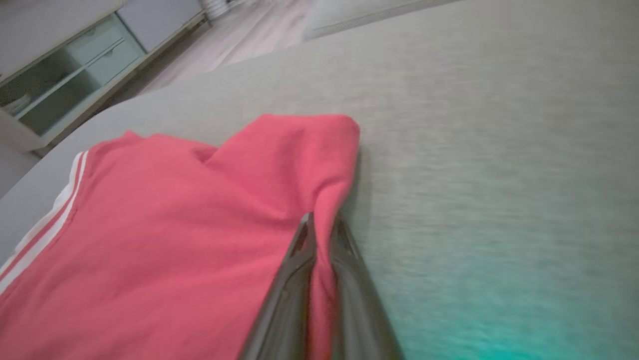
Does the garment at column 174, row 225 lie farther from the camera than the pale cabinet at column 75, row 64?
no
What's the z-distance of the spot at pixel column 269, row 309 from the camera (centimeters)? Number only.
6.4
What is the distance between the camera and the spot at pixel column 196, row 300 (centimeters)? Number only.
9.2
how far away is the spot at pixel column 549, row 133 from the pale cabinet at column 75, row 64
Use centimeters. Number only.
230.0
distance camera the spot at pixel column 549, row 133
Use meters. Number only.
0.097
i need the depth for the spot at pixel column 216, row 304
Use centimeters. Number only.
8.9
